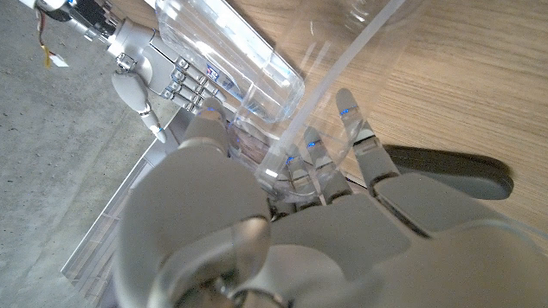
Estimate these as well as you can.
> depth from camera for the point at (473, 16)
13 centimeters.
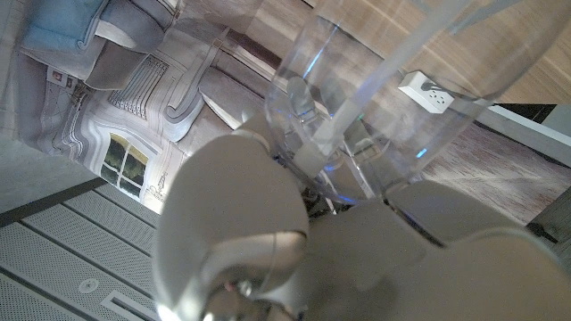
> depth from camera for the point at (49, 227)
114 centimeters.
